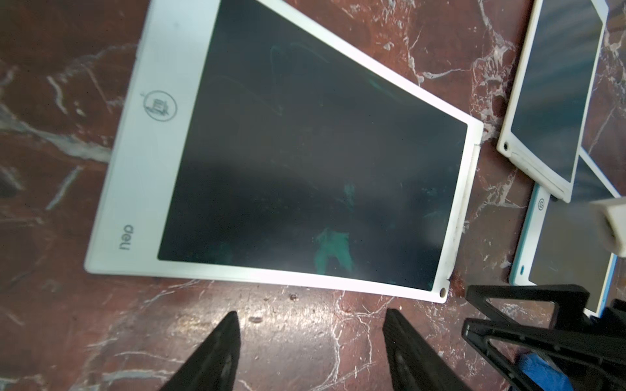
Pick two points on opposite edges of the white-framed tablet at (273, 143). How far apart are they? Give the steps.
True size ~ 26.9 cm
Opposite edges: (118, 130), (477, 161)
Apparent size = sqrt((477 - 118)**2 + (161 - 130)**2) = 360 px
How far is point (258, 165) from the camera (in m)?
0.131
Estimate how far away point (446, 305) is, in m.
0.207
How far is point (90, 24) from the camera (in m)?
0.098
